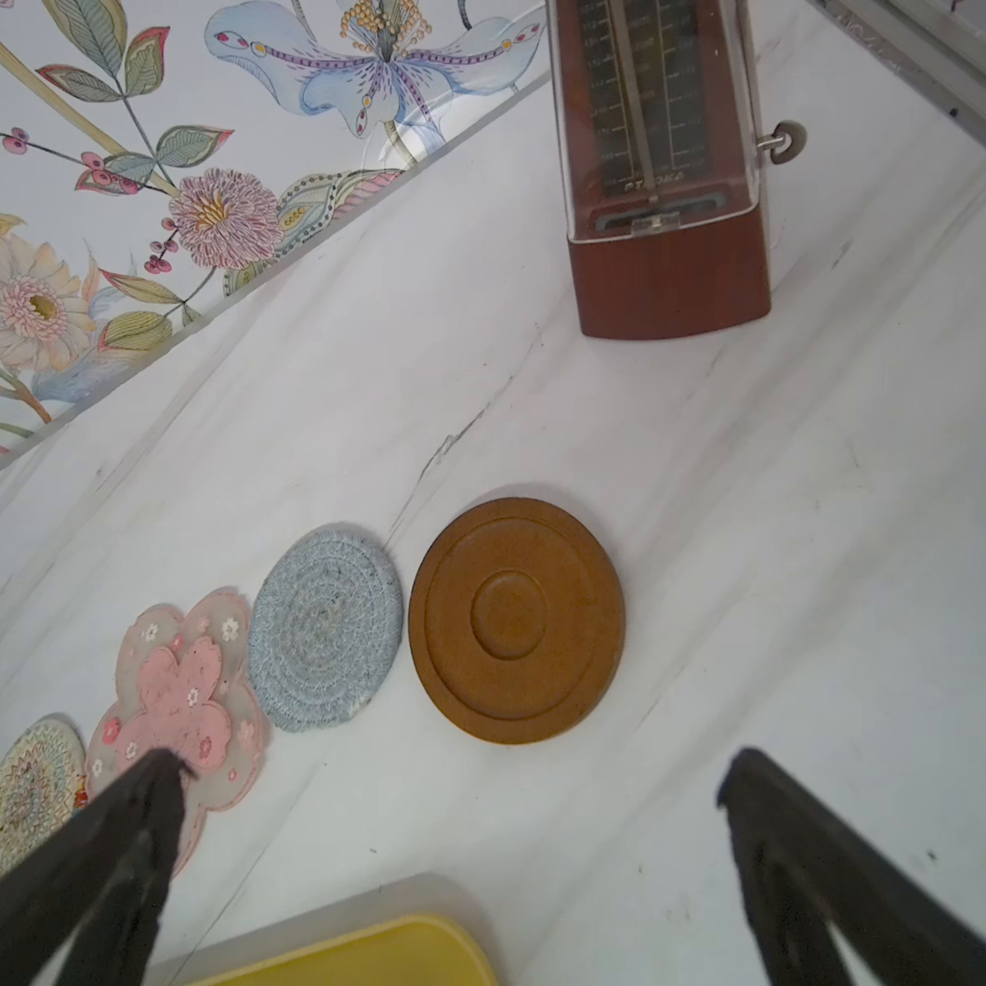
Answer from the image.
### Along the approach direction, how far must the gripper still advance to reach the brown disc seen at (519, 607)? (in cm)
15.0

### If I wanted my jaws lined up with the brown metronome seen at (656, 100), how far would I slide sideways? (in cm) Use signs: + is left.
-8.2

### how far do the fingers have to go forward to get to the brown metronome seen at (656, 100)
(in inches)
7.0

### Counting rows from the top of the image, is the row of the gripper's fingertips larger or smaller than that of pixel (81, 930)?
smaller

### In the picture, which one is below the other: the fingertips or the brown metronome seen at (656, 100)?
the fingertips

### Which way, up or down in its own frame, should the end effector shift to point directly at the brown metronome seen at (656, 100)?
up

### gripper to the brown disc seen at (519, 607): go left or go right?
right

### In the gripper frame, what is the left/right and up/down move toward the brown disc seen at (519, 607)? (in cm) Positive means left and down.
[-3.9, 9.1]

